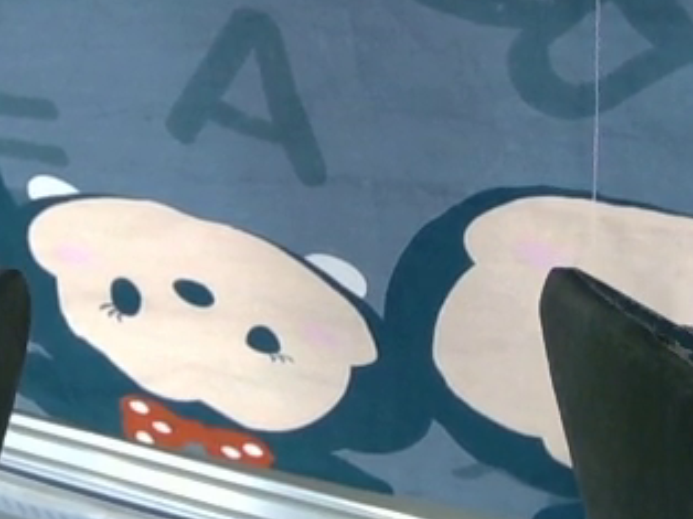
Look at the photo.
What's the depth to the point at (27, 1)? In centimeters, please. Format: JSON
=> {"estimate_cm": 23.5}
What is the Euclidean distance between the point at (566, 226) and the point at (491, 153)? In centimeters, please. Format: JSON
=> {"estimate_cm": 3.2}
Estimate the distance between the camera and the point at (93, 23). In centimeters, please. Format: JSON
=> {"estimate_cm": 23.5}
